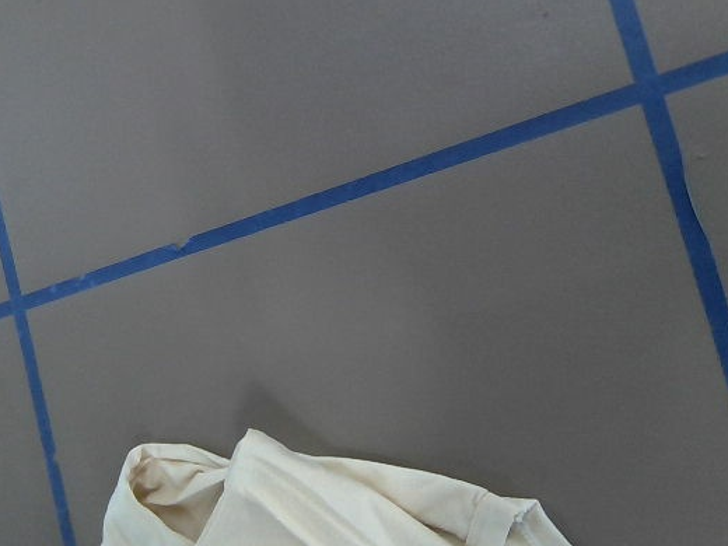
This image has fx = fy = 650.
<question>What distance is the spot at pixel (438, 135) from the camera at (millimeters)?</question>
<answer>338mm</answer>
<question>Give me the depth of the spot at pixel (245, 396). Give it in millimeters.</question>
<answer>369mm</answer>
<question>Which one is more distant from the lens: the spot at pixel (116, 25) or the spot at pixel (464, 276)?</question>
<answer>The spot at pixel (116, 25)</answer>
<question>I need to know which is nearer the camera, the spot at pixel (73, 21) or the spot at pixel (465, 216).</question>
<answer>The spot at pixel (465, 216)</answer>
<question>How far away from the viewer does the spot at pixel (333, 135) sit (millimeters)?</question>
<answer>354mm</answer>
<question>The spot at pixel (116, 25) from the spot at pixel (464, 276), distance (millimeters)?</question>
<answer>263mm</answer>
